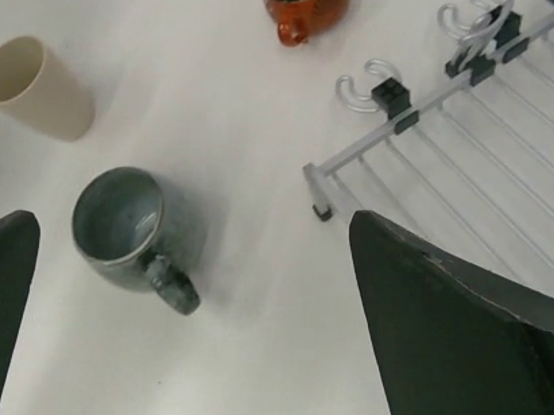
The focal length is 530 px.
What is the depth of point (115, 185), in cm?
43.3
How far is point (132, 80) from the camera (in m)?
0.578
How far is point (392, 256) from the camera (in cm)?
11.8
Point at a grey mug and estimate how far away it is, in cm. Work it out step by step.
Position in the image: (117, 210)
Edges: (76, 203), (198, 257)
Span in the image = √((198 − 76)² + (257 − 203)²) = 133 px
Real span ≈ 10.8 cm
Depth = focal length × real span ÷ span in the image = 530 × 10.8 ÷ 133 = 43.0 cm
